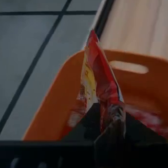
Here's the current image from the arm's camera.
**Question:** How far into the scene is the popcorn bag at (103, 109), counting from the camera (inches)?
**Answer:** Around 3.4 inches

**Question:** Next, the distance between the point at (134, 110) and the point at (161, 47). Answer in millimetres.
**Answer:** Around 165 millimetres

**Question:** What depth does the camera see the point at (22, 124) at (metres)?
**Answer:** Around 1.334 metres

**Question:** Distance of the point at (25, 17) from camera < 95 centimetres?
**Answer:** No

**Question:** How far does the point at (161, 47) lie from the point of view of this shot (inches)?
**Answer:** Around 13.5 inches

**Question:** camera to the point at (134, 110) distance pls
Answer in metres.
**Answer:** Around 0.282 metres

